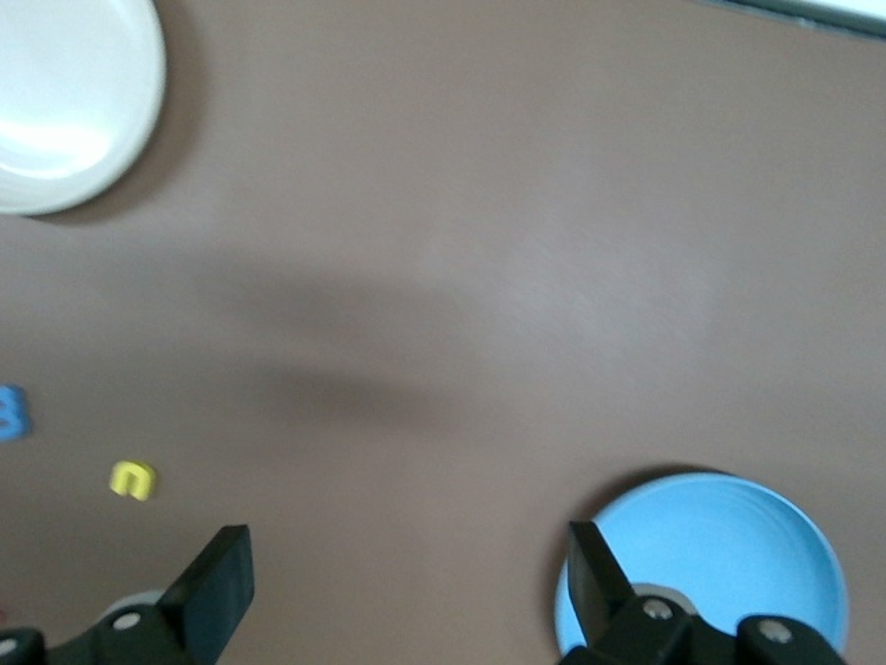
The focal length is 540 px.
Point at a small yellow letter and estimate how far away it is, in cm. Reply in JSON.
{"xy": [133, 478], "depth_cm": 38.3}
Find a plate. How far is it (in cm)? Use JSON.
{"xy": [717, 539], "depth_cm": 38.5}
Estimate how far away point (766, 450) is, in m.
0.38
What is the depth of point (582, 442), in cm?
38.5
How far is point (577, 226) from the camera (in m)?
0.37
